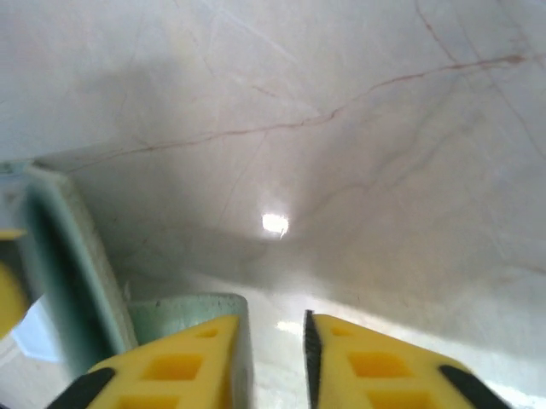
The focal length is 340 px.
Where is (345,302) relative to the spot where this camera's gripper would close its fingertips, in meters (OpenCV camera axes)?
(0.022, -0.006, 0.007)

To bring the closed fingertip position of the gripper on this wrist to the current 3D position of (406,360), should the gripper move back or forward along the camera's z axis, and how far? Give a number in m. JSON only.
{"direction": "back", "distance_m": 0.028}

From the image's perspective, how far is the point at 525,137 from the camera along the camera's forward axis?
0.066 meters

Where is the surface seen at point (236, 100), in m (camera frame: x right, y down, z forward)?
(-0.009, -0.028, 0.088)

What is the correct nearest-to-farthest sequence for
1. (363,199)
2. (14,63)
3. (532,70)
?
(532,70)
(363,199)
(14,63)

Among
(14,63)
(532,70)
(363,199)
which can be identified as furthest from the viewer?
(14,63)

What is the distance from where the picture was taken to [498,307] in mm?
82

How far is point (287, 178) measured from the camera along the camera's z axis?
0.091 metres

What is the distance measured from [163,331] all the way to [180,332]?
59 mm

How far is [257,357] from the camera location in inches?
5.01

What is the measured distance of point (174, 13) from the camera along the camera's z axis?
86mm

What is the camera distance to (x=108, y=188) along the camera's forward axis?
12.3 cm

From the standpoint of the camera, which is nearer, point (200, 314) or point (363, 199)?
point (363, 199)

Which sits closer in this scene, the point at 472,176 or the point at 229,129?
the point at 472,176

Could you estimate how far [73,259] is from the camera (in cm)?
12.1

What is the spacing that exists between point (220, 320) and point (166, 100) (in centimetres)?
6.3

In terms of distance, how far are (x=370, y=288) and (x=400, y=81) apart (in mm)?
55

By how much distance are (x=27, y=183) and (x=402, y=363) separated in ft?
0.423

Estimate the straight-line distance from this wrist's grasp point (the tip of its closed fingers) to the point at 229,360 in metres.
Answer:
0.023

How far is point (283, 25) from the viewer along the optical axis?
76 mm

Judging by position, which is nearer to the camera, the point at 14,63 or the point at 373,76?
the point at 373,76

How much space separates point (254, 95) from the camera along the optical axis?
0.282 ft

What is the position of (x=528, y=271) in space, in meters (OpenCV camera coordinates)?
(0.059, 0.015, 0.076)

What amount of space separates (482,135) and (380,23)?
0.031 metres

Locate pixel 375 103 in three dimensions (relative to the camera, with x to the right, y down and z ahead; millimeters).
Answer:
(24, -23, 75)

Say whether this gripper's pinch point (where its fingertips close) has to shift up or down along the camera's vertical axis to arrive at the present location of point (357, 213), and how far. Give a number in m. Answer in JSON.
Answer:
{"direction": "up", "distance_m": 0.033}

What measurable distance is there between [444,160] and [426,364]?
0.042 metres
